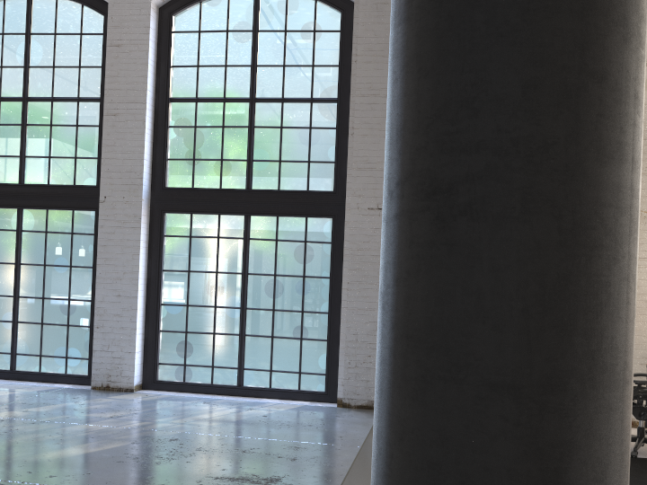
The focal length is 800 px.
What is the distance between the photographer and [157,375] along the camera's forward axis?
977cm

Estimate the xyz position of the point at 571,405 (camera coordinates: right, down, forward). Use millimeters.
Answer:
(452, 297, 1452)

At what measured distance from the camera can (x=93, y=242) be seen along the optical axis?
32.8ft

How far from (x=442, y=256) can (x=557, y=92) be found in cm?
36

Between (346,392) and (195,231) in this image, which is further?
(195,231)

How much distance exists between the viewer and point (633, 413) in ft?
23.7

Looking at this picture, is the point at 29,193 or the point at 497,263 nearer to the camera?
the point at 497,263

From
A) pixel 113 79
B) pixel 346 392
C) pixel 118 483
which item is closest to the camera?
pixel 118 483

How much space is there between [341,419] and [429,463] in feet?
22.8

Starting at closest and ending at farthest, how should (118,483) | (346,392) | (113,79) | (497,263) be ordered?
(497,263)
(118,483)
(346,392)
(113,79)

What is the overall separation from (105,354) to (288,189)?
2993 mm

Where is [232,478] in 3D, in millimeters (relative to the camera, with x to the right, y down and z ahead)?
(-663, 1715, 5724)

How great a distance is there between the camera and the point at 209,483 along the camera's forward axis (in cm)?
555

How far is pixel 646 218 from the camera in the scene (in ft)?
28.5

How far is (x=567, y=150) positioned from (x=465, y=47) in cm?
27

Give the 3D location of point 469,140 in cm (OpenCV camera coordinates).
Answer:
(27, -19, 149)

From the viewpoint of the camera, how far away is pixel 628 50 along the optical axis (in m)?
1.53

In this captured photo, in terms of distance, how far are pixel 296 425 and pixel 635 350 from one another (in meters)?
3.76

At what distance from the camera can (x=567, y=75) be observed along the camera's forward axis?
1.47m

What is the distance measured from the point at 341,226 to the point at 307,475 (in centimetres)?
406

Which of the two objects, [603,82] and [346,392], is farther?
[346,392]

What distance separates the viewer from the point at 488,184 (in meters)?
1.47

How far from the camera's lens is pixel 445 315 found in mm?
1497
